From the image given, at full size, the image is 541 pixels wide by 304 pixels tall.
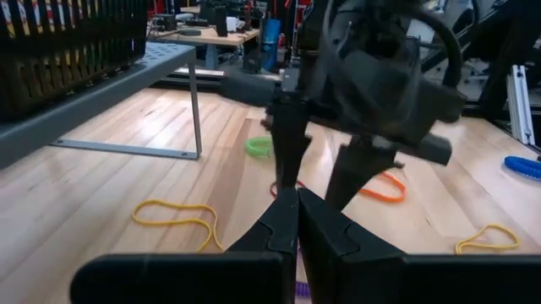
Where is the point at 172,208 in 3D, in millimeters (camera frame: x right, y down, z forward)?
(-100, 53, 271)

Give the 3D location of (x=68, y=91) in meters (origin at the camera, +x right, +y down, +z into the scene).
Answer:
(-0.105, -0.032, 0.139)

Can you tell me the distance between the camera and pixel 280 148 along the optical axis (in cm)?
19.4

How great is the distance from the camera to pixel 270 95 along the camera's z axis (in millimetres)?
175

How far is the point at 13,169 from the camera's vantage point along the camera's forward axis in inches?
12.18

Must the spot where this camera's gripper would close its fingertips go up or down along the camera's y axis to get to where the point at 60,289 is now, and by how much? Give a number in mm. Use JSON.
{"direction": "down", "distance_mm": 76}

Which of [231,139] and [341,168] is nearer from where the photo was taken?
[341,168]

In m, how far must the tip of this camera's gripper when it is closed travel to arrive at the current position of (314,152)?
0.283

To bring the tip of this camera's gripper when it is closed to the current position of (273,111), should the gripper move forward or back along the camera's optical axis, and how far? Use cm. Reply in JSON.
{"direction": "forward", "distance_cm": 7.4}

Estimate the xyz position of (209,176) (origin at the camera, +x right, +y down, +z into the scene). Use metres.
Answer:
(-0.075, 0.025, 0.322)

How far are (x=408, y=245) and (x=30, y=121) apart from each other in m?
0.279

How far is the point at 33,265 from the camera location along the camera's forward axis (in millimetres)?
207

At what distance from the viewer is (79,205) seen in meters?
0.265

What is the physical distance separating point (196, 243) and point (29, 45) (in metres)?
0.178

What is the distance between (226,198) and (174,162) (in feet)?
0.322

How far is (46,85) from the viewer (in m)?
0.121

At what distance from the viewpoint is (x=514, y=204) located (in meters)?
0.311

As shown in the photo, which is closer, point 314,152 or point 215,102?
point 314,152

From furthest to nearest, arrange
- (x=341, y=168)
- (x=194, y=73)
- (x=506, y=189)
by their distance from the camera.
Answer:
(x=506, y=189), (x=194, y=73), (x=341, y=168)

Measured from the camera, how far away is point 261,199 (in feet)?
0.955

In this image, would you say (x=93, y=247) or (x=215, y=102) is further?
(x=215, y=102)

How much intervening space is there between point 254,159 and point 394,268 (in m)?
0.327

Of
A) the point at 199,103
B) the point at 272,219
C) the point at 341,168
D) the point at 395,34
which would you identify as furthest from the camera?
the point at 199,103

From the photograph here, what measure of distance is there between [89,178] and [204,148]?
13.9cm

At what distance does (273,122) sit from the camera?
0.187 meters

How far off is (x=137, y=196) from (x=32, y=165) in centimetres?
14.9

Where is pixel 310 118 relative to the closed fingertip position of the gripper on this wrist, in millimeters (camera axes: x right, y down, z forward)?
(17, -45, 86)
